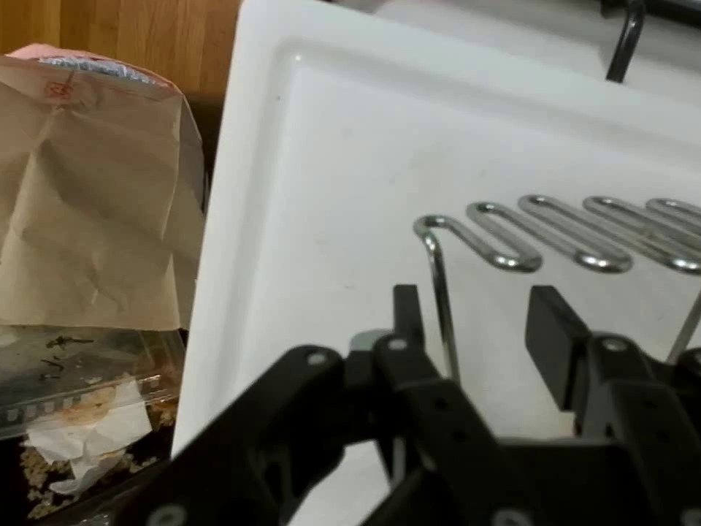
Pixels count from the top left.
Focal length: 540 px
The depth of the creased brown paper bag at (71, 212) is 39.4 cm.
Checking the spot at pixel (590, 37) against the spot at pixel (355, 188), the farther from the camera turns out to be the spot at pixel (590, 37).
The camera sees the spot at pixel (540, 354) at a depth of 15.9 cm.
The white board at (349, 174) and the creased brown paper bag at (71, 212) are 28.7 cm apart.
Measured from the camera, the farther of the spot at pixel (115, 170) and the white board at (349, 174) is the spot at pixel (115, 170).
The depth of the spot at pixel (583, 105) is 17.6 cm.
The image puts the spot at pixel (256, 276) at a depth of 20.1 cm.
